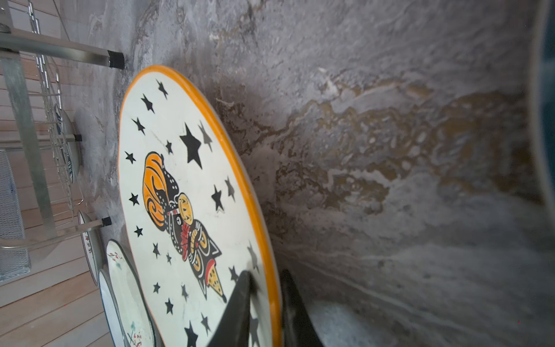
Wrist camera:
Would the point at [80, 147] be farther from the viewpoint than the point at [449, 249]? Write 1 for yes and 0 for no.
1
At what distance from the camera does the point at [393, 238] appear?
70 mm.
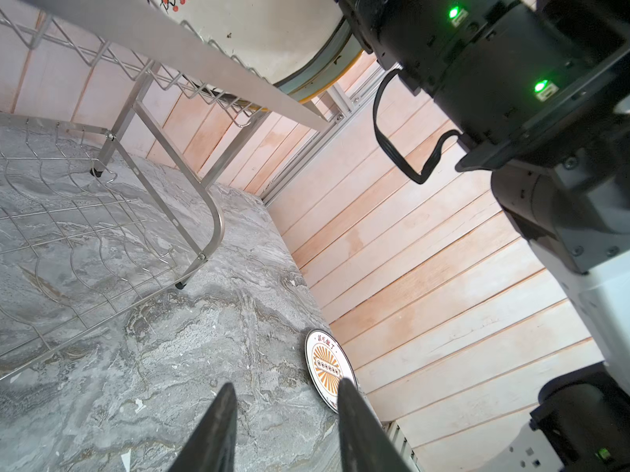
Would the point at [579, 426] be farther from the viewpoint than the point at [123, 284]? Write 1 for yes and 0 for no.
0
At what distance from the camera does the point at [467, 228] appear?
662 mm.
